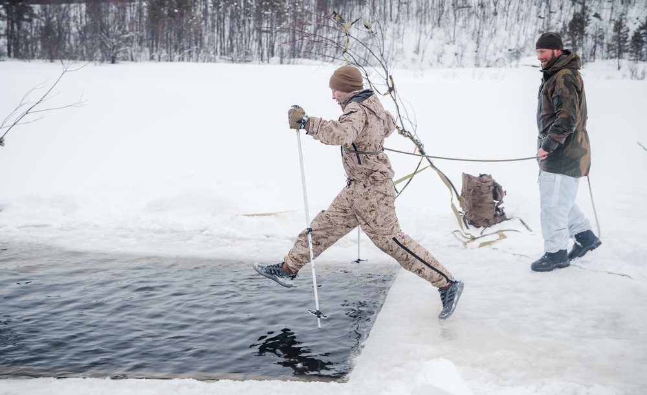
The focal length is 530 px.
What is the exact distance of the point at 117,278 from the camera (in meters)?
4.77

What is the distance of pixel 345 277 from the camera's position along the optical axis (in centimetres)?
491

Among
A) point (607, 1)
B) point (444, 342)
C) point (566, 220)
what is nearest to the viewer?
point (444, 342)

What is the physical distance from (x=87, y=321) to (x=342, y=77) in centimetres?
248

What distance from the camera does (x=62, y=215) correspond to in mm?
7051

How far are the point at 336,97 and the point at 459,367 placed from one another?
1.94 m

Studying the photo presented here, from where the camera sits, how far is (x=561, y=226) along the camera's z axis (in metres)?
4.48

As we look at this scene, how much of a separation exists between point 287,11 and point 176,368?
114 ft

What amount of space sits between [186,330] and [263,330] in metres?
0.53

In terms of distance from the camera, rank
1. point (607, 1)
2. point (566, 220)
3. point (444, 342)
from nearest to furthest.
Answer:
point (444, 342) → point (566, 220) → point (607, 1)

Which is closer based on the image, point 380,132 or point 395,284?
point 380,132

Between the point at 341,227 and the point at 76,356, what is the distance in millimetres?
1902

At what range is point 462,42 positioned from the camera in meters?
41.9

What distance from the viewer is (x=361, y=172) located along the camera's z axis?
3.65m

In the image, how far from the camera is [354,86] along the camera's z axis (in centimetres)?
366

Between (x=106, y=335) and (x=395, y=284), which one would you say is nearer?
(x=106, y=335)

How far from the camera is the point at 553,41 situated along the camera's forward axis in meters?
4.36

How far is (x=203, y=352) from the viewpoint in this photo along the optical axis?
10.8 ft

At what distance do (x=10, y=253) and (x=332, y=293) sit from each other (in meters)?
3.52

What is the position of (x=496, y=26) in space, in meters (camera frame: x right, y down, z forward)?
(14.34, -14.20, 44.09)

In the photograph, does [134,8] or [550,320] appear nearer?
[550,320]

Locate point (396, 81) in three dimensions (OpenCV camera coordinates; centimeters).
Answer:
(229, -362, 1662)

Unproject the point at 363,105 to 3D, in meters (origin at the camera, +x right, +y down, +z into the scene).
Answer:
(0.27, -0.62, 3.56)
